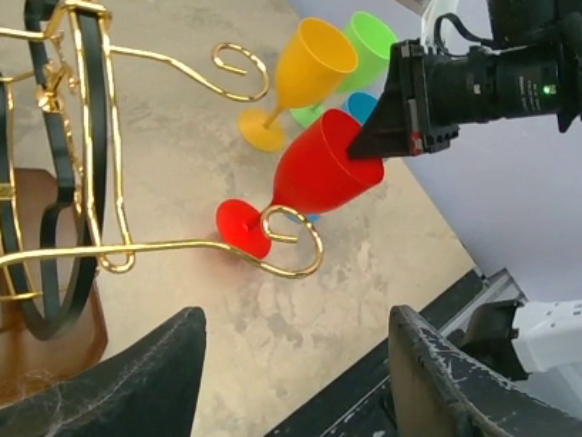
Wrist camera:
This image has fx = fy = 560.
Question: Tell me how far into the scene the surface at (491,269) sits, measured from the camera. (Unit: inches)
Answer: 36.0

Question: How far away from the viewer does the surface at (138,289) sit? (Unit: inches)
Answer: 21.6

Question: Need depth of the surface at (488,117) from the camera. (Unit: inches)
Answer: 18.1

